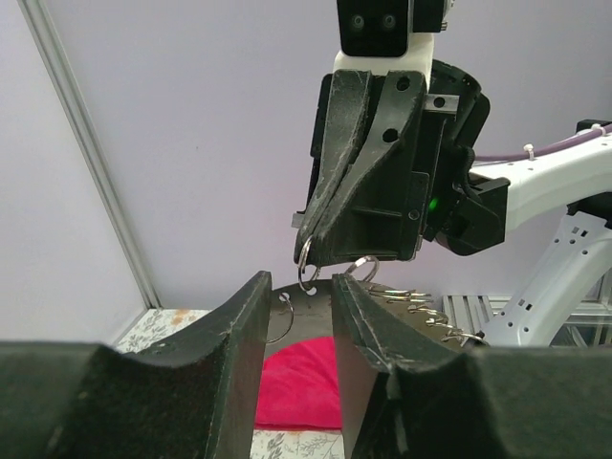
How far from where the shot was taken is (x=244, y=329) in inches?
3.53

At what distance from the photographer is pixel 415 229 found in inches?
7.96

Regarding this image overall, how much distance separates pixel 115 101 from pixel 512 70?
75.8cm

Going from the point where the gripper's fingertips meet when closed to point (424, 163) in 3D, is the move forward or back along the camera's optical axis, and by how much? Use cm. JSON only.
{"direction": "forward", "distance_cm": 6.4}

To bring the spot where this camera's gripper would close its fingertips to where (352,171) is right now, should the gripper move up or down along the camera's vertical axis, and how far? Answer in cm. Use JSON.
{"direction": "up", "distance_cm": 4.7}

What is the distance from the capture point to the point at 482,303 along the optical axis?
76.3 cm

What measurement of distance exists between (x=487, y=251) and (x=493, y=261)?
1.06 inches

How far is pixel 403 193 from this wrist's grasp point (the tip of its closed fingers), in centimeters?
8.3

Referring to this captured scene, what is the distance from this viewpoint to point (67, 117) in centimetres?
76.4

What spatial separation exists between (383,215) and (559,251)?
34.9 cm

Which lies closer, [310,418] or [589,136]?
[589,136]

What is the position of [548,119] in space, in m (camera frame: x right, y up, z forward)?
(0.418, 0.201, 0.639)

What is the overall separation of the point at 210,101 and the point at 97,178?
333 mm

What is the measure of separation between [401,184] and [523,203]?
7.64 inches

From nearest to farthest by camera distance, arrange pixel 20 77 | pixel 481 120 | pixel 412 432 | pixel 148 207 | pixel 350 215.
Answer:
1. pixel 412 432
2. pixel 350 215
3. pixel 481 120
4. pixel 20 77
5. pixel 148 207

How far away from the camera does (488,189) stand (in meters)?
0.31

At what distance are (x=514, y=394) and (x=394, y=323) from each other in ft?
0.20

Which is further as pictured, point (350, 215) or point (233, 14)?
point (233, 14)

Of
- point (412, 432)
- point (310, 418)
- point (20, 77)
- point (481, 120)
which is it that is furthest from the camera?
point (20, 77)

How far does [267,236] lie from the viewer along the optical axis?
2.741 feet

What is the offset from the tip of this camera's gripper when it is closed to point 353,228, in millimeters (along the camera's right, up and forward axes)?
(24, 22, 19)

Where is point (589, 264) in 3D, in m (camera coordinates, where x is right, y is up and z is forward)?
(0.314, -0.033, 0.409)

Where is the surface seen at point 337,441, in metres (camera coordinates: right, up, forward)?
(0.042, -0.303, 0.540)

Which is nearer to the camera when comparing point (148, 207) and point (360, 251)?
point (360, 251)

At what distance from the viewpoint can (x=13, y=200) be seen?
0.66 meters

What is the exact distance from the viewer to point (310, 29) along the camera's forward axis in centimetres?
63.4

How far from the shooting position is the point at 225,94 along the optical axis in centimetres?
71.2
